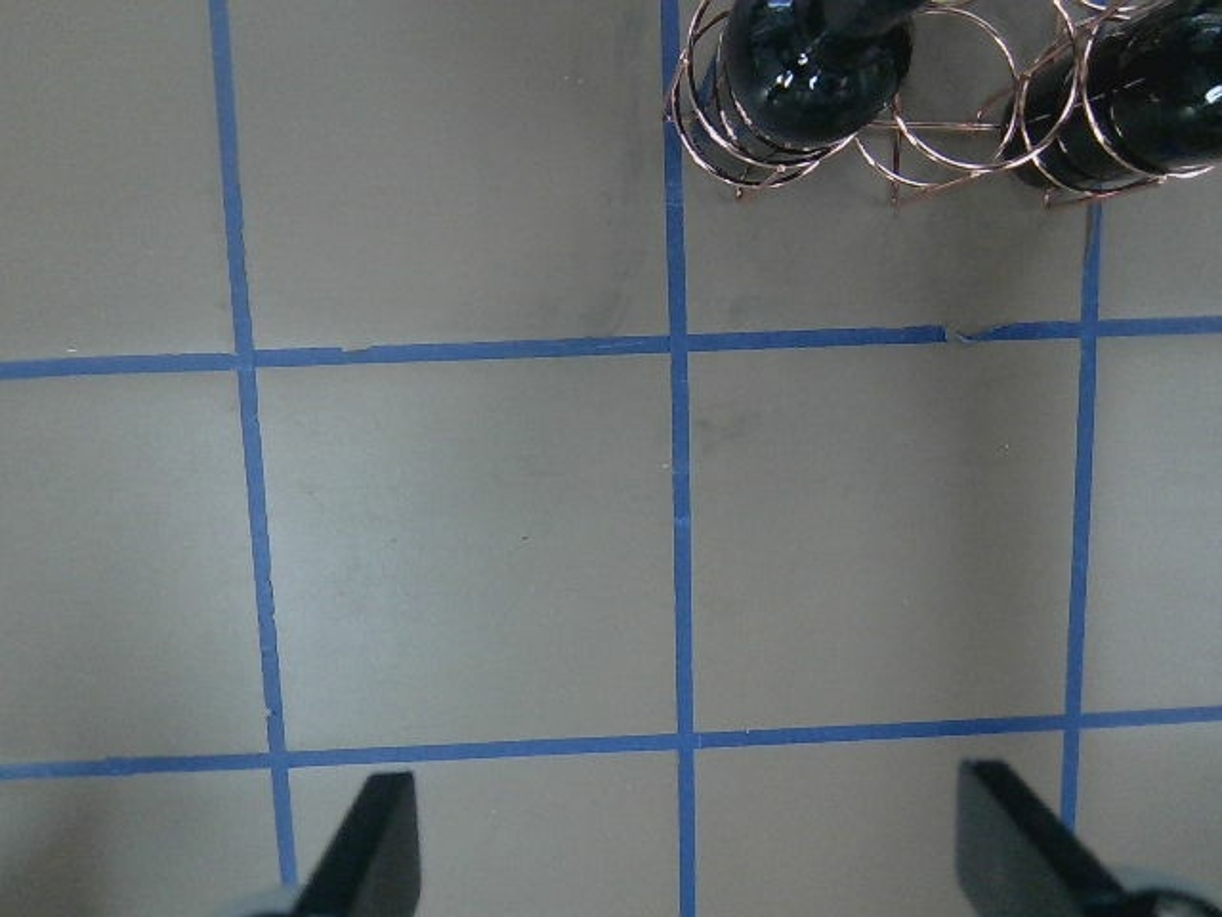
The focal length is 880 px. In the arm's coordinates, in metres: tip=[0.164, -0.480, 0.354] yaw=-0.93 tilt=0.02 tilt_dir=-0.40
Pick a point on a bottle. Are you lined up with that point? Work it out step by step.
Bottle: pixel (1156, 62)
Spot straight below the gripper: (625, 509)
Gap right in the image ≈ 0.213 m
Gap up in the image ≈ 0.199 m
Image right, in the arm's axes = (cos(yaw), sin(yaw)) = (cos(-0.93), sin(-0.93)) = (0.598, -0.802)
Image up, in the arm's axes = (-sin(yaw), cos(yaw)) = (0.802, 0.598)
Move = gap right · image right + gap up · image up = 0.213 · (0.598, -0.802) + 0.199 · (0.802, 0.598) = (0.287, -0.052) m
Goal = tip + move = (0.164, -0.480) + (0.287, -0.052) = (0.451, -0.532) m
Length of the move = √(0.287² + (-0.052)²) = 0.292 m
Lined up (within 0.02 m)? 0.292 ≥ 0.02, so no
